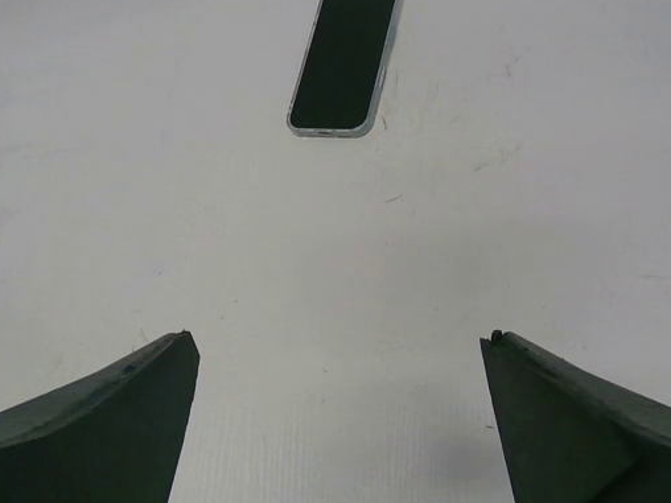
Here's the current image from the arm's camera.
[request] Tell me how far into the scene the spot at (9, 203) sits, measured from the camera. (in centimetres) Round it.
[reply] 54 centimeters
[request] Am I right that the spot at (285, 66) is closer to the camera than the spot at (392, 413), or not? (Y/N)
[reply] N
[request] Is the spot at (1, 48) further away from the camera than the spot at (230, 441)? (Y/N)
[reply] Y
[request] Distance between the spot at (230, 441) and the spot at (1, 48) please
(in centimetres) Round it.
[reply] 59 centimeters
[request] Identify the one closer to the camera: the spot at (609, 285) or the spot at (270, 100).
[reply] the spot at (609, 285)
